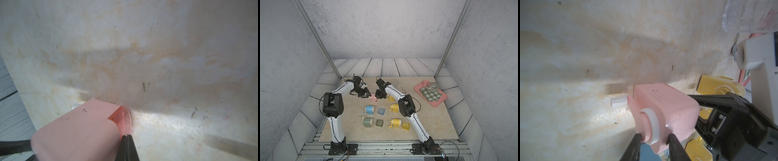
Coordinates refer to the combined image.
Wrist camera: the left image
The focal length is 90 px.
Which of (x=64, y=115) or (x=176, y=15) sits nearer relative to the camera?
(x=176, y=15)

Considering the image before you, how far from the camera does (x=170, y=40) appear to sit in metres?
0.075

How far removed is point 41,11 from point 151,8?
164 mm

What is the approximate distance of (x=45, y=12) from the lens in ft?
0.427

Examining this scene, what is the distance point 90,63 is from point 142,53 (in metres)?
0.073

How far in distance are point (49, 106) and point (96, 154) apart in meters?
0.244

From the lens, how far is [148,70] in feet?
0.299

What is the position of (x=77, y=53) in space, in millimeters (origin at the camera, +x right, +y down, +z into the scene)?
(-71, -40, 128)

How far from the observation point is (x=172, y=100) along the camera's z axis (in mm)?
89

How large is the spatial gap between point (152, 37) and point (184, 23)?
0.97 inches

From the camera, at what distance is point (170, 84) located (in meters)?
0.086

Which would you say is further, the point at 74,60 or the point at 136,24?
the point at 74,60

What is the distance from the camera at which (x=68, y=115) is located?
10.4 centimetres

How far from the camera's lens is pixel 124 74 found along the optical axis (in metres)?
0.104

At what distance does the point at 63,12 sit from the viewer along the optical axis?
0.116 metres

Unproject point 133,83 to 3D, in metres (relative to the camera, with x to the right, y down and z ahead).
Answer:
(0.007, -0.001, 0.102)
